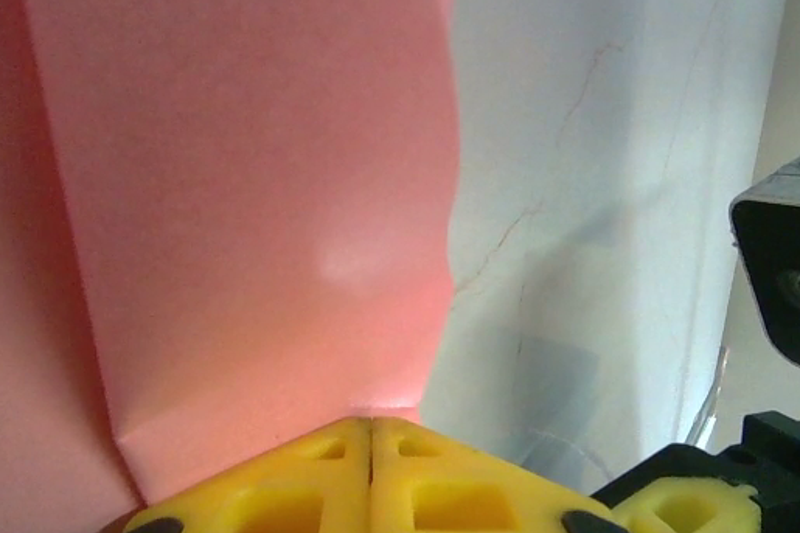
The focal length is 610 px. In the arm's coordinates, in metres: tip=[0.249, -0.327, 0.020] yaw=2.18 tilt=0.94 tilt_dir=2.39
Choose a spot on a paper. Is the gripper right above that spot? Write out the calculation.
Paper: pixel (252, 193)
Where the gripper would land: (342, 437)
Gap right in the image: about -0.015 m
Gap up in the image: about 0.042 m
Image right, in the arm's axes = (cos(yaw), sin(yaw)) = (cos(2.18), sin(2.18)) = (-0.572, 0.820)
Image up, in the arm's axes = (-sin(yaw), cos(yaw)) = (-0.820, -0.572)
Move = gap right * image right + gap up * image up = -0.015 * (-0.572, 0.820) + 0.042 * (-0.820, -0.572) = (-0.026, -0.036) m
Target = tip + move = (0.249, -0.327) + (-0.026, -0.036) = (0.223, -0.363) m
Length of the move = sqrt((-0.026)^2 + (-0.036)^2) = 0.044 m
Lined up (within 0.02 m)? 0.044 >= 0.02, so no
